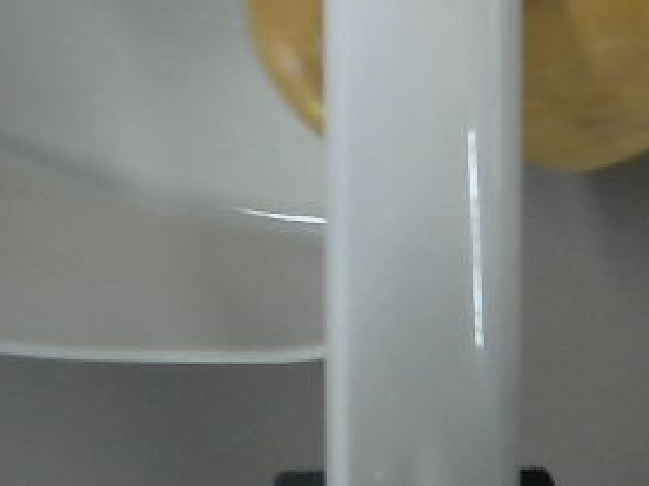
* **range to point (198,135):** 22.9 centimeters
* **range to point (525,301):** 23.7 centimeters
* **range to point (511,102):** 11.9 centimeters
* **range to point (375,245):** 12.3 centimeters
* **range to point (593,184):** 21.7 centimeters
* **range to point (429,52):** 11.6 centimeters
